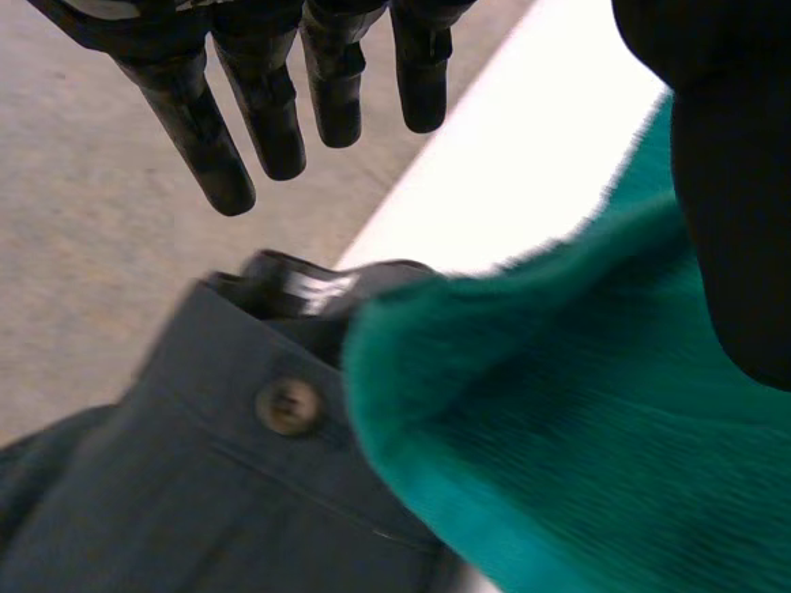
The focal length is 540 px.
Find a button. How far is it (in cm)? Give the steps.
Pixel: (287, 404)
Edge pixels: (255, 407), (321, 407)
Apparent size = 321 - 255 = 66 px
Actual size ≈ 2.1 cm
Distance from the camera = focal length × actual size / apparent size = 540 × 2.1 / 66 = 17.2 cm
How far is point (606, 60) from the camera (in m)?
0.364
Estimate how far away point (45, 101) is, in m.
0.500
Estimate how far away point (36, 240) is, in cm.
51.6
